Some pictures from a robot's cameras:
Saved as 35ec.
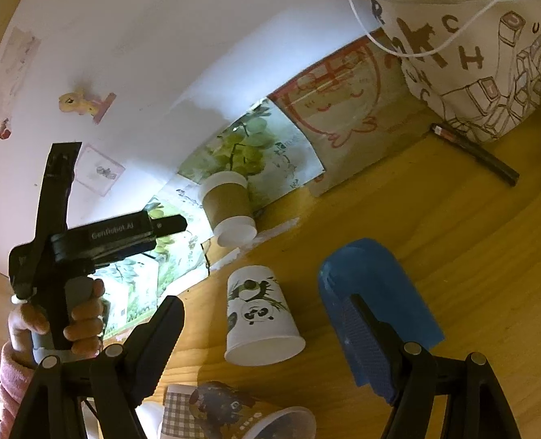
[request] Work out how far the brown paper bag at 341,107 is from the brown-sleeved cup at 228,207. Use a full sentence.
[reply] As the crow flies, the brown paper bag at 341,107 to the brown-sleeved cup at 228,207 is 195 mm.
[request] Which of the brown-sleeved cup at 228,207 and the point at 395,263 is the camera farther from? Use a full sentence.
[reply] Of the brown-sleeved cup at 228,207 and the point at 395,263, the more distant from the viewpoint is the brown-sleeved cup at 228,207.
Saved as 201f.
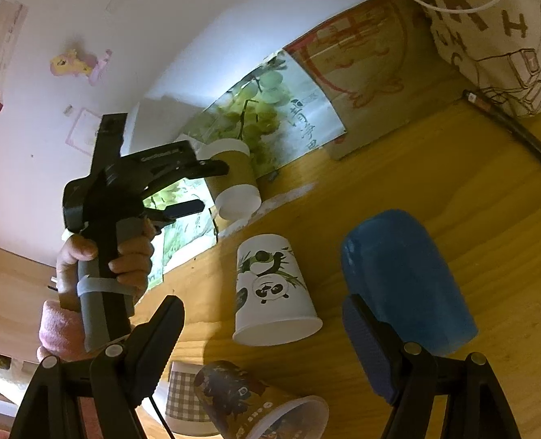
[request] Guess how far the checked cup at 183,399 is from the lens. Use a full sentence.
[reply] The checked cup at 183,399 appears at a camera distance of 203 mm.
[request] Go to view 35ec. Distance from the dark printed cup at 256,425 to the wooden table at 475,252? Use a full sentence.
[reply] The wooden table at 475,252 and the dark printed cup at 256,425 sit about 224 mm from each other.
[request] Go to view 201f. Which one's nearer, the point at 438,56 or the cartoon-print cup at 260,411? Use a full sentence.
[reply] For the point at 438,56 versus the cartoon-print cup at 260,411, closer to the camera is the cartoon-print cup at 260,411.
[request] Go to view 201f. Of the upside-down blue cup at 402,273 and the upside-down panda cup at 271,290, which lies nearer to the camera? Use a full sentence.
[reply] Comparing the upside-down blue cup at 402,273 and the upside-down panda cup at 271,290, the smaller distance from the camera belongs to the upside-down blue cup.
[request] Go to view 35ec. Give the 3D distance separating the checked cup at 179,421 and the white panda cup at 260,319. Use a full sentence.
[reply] The straight-line distance between the checked cup at 179,421 and the white panda cup at 260,319 is 168 mm.
